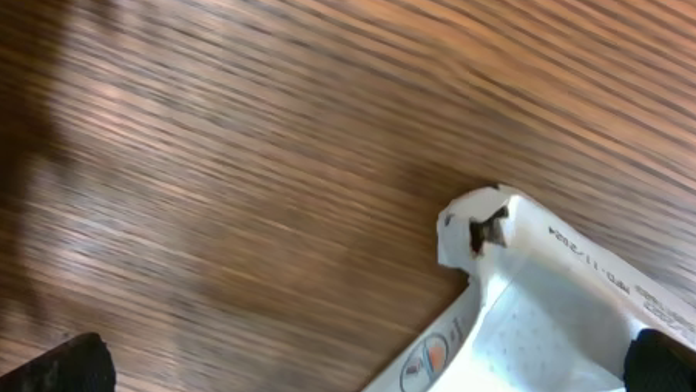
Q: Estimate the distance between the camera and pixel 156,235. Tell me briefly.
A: Roughly 13 centimeters.
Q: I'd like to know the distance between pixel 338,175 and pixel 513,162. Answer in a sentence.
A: I get 4 centimeters.
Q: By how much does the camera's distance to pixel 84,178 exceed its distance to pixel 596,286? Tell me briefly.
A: Close to 3 centimeters.
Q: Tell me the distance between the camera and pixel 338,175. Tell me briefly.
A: Estimated at 12 centimeters.
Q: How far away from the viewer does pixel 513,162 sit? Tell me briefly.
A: 12 centimeters.
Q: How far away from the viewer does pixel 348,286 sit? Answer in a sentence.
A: It's about 12 centimeters away.
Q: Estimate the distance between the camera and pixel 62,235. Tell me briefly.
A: About 13 centimeters from the camera.
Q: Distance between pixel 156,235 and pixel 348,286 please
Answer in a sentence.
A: The distance is about 5 centimeters.
